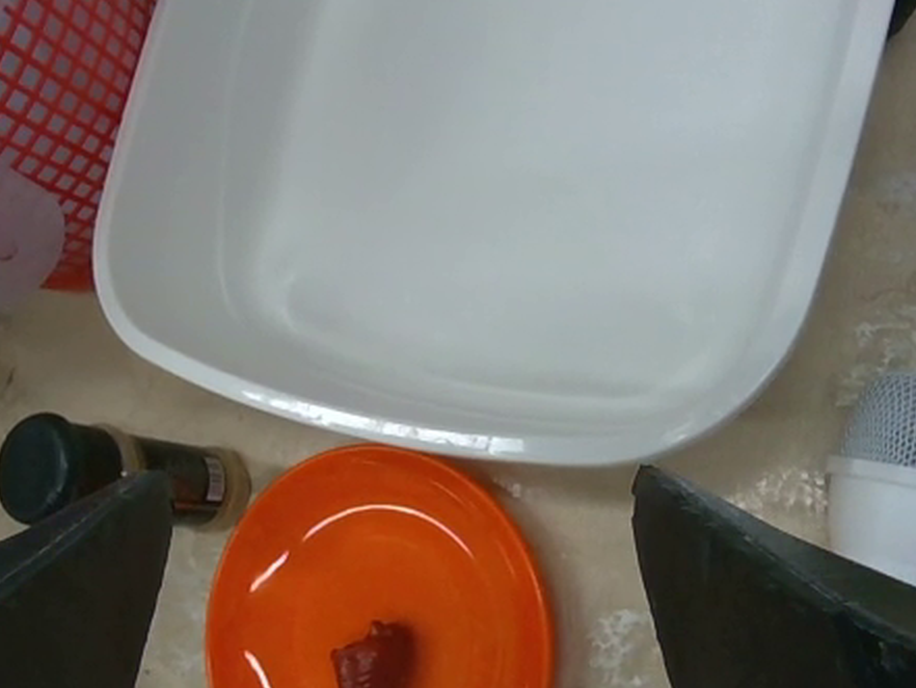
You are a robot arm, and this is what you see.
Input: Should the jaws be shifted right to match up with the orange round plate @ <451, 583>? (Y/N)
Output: Y
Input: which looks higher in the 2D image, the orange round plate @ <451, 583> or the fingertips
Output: the fingertips
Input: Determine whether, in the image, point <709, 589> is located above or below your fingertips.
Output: below
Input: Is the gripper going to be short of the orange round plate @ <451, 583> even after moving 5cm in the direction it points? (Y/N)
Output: Y
